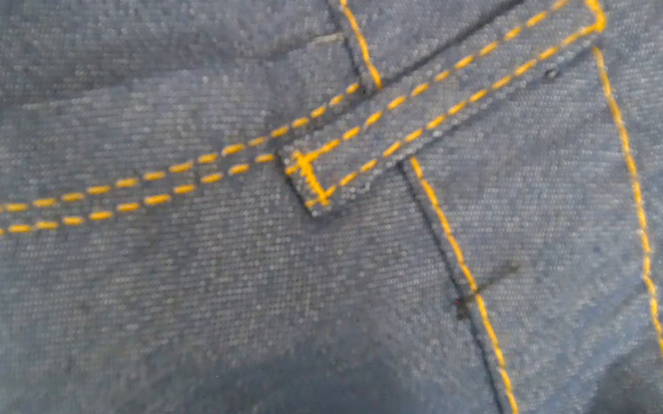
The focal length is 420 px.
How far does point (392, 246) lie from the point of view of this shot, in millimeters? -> The camera is 86 mm from point (392, 246).
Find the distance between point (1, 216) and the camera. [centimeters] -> The depth is 7.1 cm.
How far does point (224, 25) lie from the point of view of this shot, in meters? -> Roughly 0.074 m.
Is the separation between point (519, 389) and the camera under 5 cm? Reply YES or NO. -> NO
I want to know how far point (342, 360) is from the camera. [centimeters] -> Estimated at 8.6 cm.
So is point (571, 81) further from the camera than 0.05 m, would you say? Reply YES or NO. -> YES
